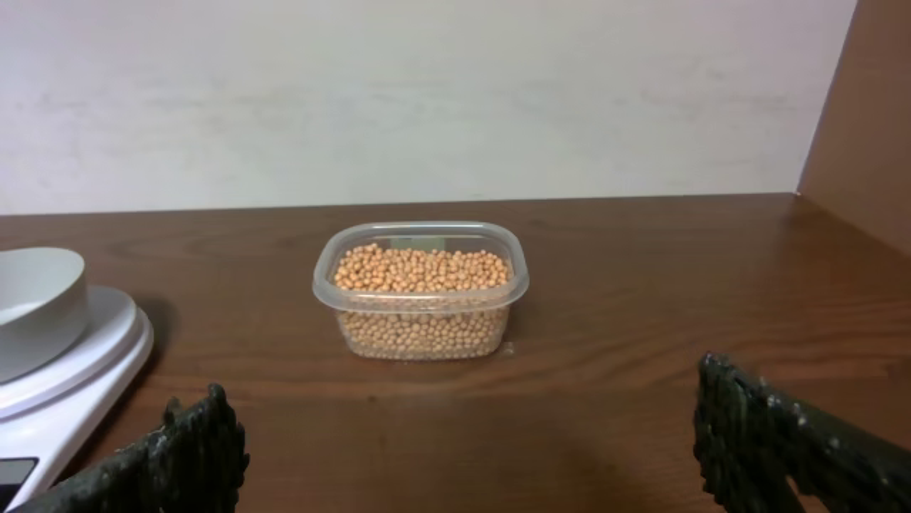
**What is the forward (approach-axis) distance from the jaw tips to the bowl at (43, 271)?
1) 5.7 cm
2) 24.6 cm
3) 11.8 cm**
2) 24.6 cm

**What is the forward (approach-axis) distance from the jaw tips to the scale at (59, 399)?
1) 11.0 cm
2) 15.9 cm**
2) 15.9 cm

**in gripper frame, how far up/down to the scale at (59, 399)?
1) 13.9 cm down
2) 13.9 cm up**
1) 13.9 cm down

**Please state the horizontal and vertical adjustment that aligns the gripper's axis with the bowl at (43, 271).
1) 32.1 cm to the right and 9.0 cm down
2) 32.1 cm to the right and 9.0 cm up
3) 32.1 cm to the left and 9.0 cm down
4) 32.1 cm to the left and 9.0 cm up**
3) 32.1 cm to the left and 9.0 cm down

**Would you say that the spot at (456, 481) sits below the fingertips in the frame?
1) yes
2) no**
1) yes

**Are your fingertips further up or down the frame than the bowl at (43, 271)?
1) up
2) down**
2) down

